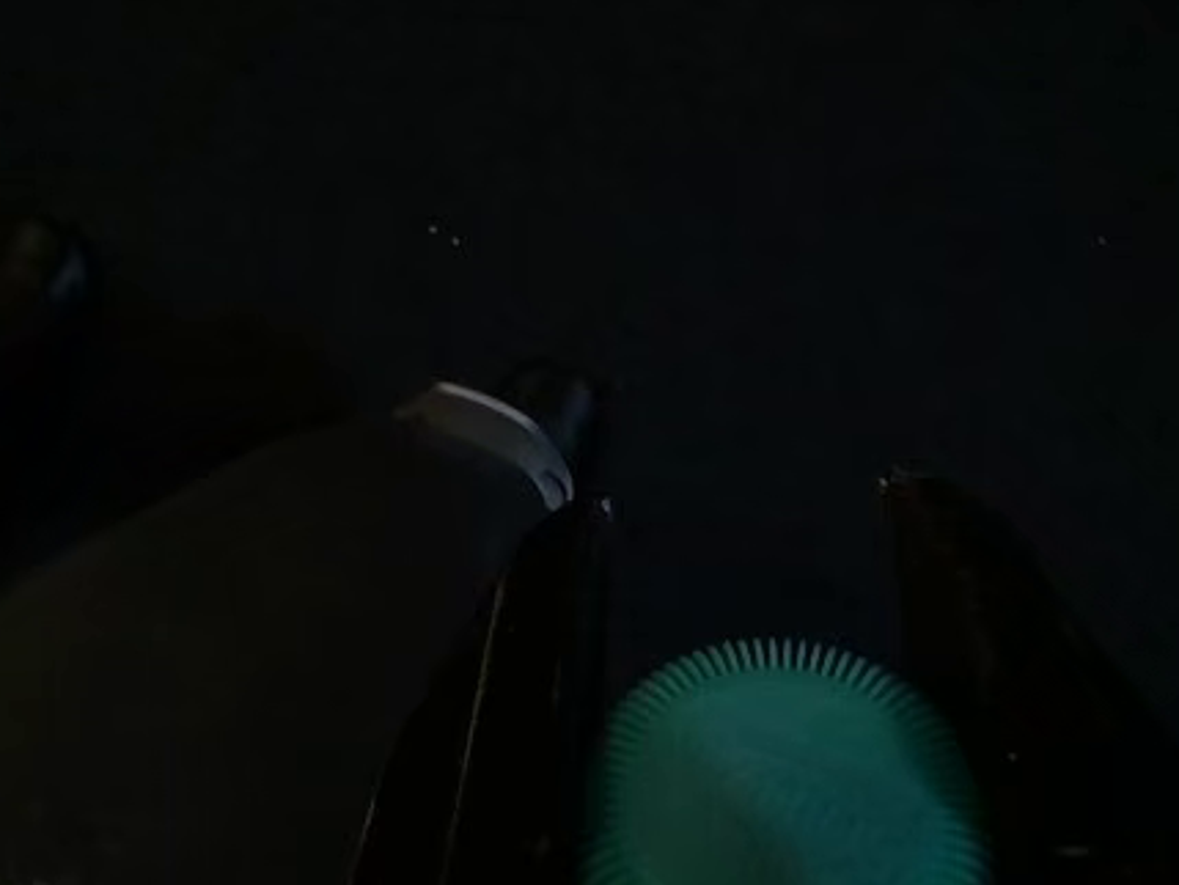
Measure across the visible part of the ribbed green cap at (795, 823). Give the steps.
Physical size ≈ 2.5 cm
Opposite edges: (594, 823), (979, 823)
Apparent size = 979 − 594 = 385 px
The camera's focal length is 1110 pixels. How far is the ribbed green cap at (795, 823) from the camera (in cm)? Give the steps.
Distance from the camera = focal length × physical size ÷ apparent size = 1110 × 2.5 ÷ 385 = 7.2 cm
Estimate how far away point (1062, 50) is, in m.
0.578
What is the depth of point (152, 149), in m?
0.600
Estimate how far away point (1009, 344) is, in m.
0.579
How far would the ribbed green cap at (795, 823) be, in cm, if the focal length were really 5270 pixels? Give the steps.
Distance from the camera = focal length × physical size ÷ apparent size = 5270 × 2.5 ÷ 385 = 34.2 cm
